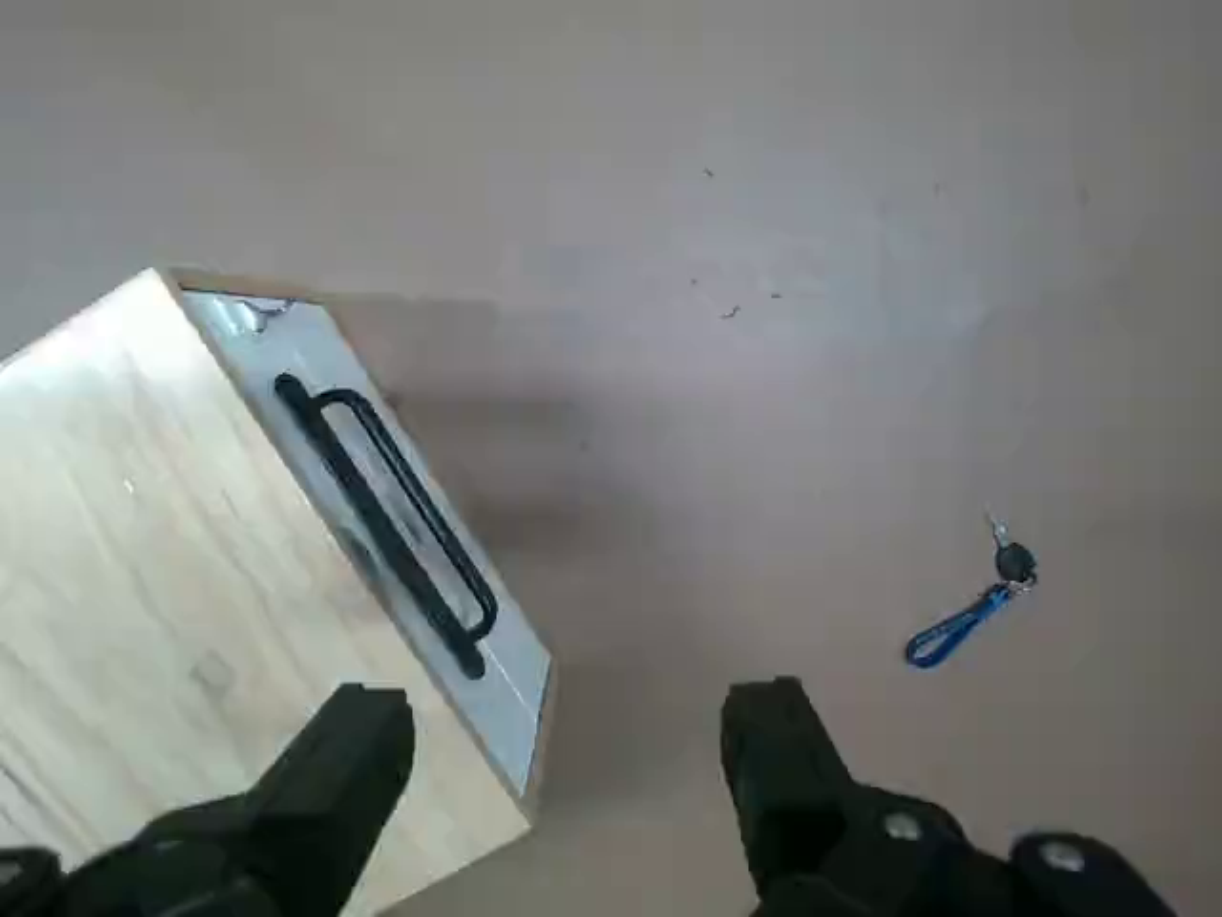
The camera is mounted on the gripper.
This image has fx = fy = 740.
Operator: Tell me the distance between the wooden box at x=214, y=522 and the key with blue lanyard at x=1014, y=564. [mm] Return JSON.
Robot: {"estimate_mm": 568}
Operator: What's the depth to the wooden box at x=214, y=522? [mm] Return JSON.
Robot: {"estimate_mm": 365}
